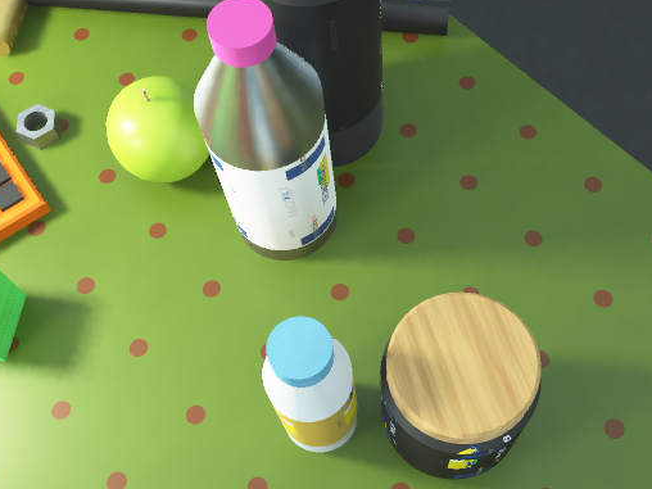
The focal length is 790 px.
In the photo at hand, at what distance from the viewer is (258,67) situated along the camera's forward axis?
0.37 m

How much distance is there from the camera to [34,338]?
497mm

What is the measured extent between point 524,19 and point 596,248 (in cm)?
135.4

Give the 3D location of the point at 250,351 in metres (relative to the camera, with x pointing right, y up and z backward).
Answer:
(-0.046, -0.065, -0.482)

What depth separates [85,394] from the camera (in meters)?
0.48

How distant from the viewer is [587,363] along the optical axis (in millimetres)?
462

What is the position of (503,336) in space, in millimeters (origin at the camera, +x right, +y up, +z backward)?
(86, -45, -376)

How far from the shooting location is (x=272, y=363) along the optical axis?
1.151ft

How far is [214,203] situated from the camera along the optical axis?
20.92 inches

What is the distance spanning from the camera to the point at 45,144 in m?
0.56

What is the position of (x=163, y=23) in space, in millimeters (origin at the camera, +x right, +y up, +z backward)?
(-121, 165, -605)

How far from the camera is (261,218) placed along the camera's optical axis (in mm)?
460

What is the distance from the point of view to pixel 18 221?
0.52m
